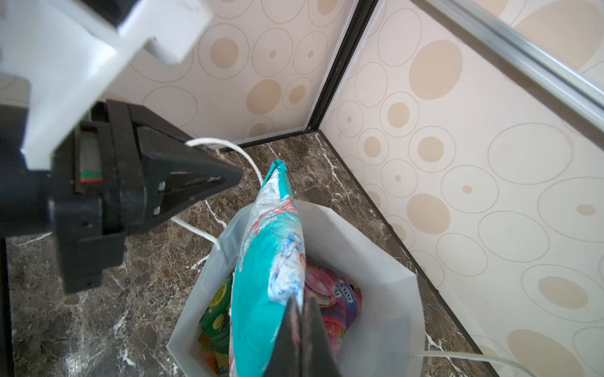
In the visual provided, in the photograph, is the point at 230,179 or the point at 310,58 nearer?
the point at 230,179

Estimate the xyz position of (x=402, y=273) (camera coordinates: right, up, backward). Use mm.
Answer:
(109, -88, -228)

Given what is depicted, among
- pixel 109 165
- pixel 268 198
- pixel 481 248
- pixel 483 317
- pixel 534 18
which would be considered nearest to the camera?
pixel 109 165

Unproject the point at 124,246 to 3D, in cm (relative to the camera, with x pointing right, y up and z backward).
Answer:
(-8.5, -2.7, -10.1)

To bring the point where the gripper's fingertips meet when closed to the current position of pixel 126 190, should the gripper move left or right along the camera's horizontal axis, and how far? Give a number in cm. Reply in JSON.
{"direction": "left", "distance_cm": 7.3}

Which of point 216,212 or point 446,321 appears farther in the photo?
point 446,321

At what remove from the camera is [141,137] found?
112 millimetres

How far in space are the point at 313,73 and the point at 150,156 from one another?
57.9 centimetres

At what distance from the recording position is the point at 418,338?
0.650ft

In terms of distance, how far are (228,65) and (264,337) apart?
486 mm

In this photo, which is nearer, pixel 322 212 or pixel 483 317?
pixel 322 212

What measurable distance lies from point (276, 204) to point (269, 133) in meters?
0.592

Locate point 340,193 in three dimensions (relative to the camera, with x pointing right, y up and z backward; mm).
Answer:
(113, -18, -616)

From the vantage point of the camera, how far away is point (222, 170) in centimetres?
15.7

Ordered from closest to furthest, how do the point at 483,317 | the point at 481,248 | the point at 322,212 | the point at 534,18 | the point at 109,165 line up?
1. the point at 109,165
2. the point at 322,212
3. the point at 534,18
4. the point at 481,248
5. the point at 483,317

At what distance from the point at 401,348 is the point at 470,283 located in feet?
1.456

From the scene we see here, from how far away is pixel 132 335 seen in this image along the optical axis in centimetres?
32.6

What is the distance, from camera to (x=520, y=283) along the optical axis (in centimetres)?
43.3

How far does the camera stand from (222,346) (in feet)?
0.874

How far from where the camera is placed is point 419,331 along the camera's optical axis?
7.92 inches

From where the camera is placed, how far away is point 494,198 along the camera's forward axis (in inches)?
16.84

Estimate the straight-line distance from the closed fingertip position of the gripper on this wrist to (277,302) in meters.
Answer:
0.010

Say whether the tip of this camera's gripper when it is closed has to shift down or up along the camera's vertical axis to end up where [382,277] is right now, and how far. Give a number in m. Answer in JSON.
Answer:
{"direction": "down", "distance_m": 0.051}

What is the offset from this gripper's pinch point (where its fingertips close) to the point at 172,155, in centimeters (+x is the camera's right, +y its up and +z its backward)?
(-7.2, 6.7, -2.5)

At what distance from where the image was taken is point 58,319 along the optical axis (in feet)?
1.015

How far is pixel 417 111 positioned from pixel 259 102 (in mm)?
396

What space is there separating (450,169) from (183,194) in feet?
1.749
